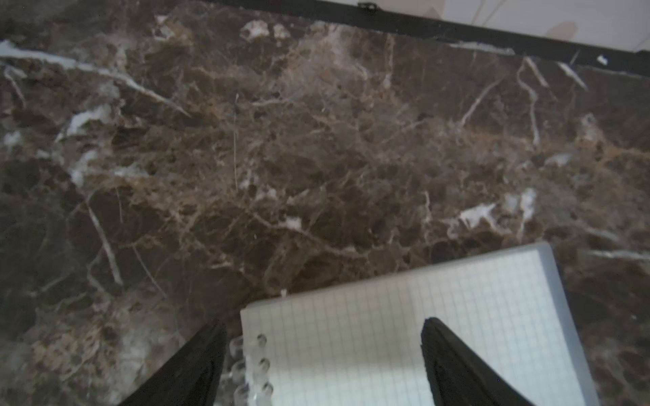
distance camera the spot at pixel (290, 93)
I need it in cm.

13.0 centimeters.

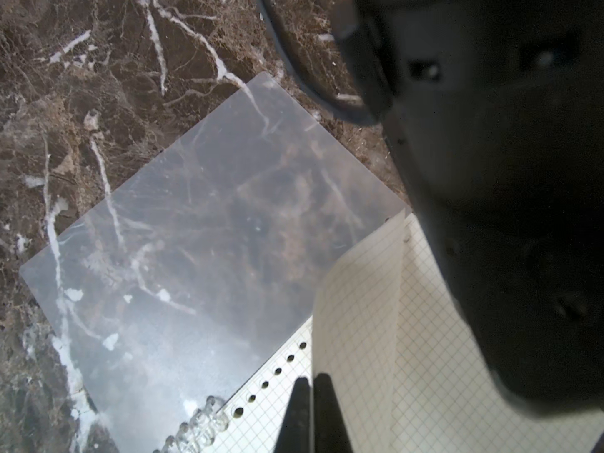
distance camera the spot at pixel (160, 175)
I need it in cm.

20.1 centimeters.

